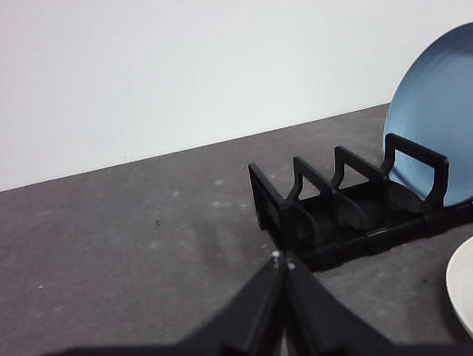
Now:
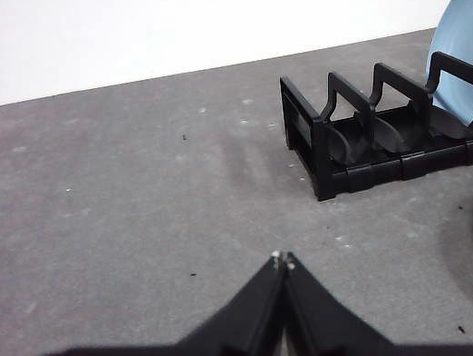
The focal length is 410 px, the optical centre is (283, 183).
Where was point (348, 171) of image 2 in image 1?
[317, 250]
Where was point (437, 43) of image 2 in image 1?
[390, 123]
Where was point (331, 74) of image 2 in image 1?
[295, 159]
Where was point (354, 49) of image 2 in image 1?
[318, 126]
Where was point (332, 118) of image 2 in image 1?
[300, 197]
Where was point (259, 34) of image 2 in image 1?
[229, 116]
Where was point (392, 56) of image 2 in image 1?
[353, 132]
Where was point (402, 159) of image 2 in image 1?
[367, 236]
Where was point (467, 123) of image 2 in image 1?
[423, 197]
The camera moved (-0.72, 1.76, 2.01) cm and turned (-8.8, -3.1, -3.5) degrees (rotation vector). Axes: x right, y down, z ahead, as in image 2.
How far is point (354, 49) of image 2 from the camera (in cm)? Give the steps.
Same point in image 1: (318, 126)
Lens distortion: small
Without the rotation = (318, 126) rotated by (8.8, 3.1, 3.5) degrees = (348, 62)
Shift in y = 62 − 49 = 13 px
Pixels from centre = 62 − 183 = -121 px
Depth = (focal length × move down − pixels from centre × move ahead) ÷ shift = (410 × 1.76 − (-121) × 2.01) ÷ 13 = (721.6 − (-243.21)) ÷ 13 = 964.81 ÷ 13 = 74.2 cm
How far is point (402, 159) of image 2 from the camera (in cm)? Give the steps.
Same point in image 1: (367, 236)
Lens distortion: small
Without the rotation = (367, 236) rotated by (8.8, 3.1, 3.5) degrees = (388, 179)
Shift in y = 179 − 159 = 20 px
Pixels from centre = 179 − 183 = -4 px
Depth = (focal length × move down − pixels from centre × move ahead) ÷ shift = (410 × 1.76 − (-4) × 2.01) ÷ 20 = (721.6 − (-8.04)) ÷ 20 = 729.64 ÷ 20 = 36.5 cm
